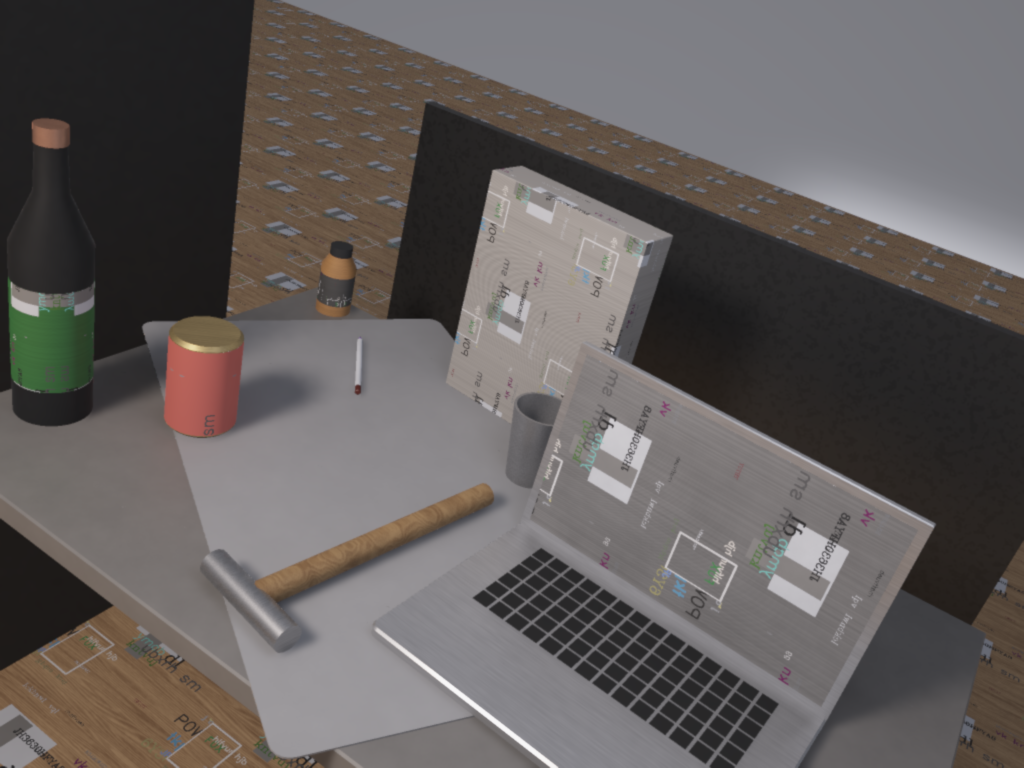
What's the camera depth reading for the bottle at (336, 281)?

128.9 centimetres.

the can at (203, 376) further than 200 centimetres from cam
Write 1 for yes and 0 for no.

0

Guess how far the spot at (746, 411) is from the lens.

131.1 centimetres.

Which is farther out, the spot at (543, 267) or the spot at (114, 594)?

The spot at (543, 267).

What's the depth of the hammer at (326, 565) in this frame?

84.8 centimetres.

